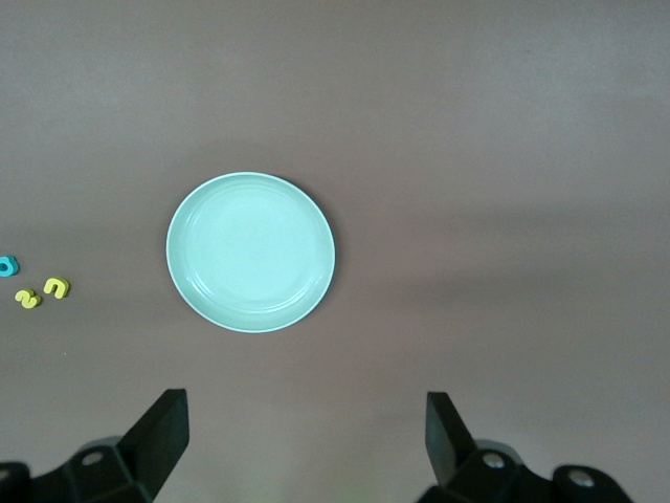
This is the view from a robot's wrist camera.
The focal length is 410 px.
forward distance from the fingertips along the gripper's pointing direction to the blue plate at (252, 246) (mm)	342
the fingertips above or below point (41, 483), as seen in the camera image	above
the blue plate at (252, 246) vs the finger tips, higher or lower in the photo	higher
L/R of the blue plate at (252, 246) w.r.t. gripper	left
